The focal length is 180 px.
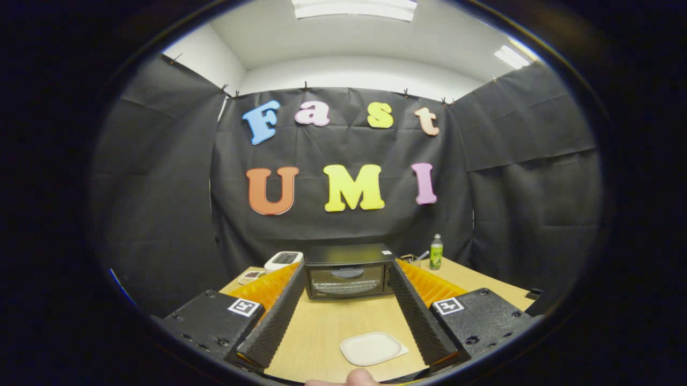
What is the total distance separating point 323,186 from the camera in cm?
99.7

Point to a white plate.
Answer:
[371,348]

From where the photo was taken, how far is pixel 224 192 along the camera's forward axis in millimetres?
868

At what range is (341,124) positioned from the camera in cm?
104.1

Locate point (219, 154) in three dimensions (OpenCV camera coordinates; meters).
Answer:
(-0.819, -0.338, 0.859)

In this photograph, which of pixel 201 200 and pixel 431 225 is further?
pixel 431 225

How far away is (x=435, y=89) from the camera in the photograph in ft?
3.969

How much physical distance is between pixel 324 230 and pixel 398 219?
44.1 centimetres

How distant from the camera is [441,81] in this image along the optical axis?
1.243 m

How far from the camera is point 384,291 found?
558mm

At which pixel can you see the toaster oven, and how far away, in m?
(349, 271), 0.518 m

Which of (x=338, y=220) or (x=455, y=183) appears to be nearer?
(x=338, y=220)

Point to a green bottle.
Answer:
(436, 252)

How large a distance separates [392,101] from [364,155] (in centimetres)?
61.5

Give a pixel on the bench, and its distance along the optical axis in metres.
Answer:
[322, 327], 0.385 metres

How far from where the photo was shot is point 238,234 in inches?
34.64

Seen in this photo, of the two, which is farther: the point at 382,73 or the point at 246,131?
the point at 382,73

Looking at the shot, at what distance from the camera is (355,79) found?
43.30 inches

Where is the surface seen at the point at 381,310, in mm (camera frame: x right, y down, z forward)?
(113, 423, 468)

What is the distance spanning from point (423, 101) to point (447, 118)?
0.257m

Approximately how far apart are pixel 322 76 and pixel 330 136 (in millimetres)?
685
